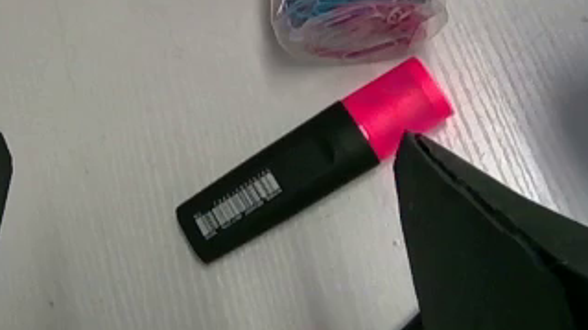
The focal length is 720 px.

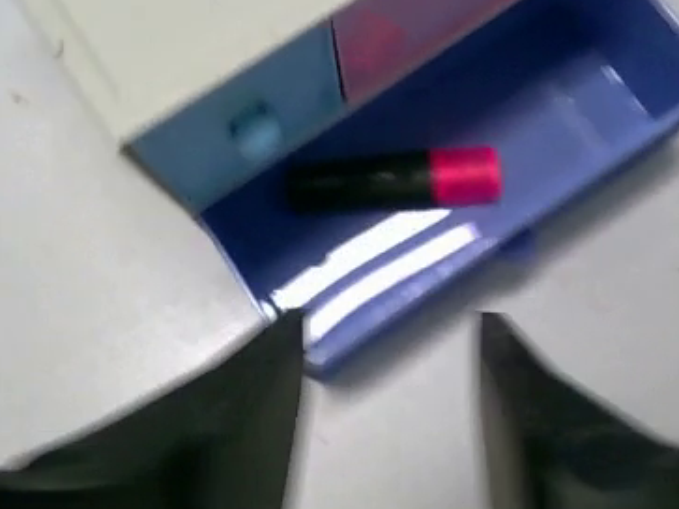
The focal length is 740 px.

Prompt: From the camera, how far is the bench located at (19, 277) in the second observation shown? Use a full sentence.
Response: As far as I can tell, the bench located at (19, 277) in the second observation shown is 366 millimetres from the camera.

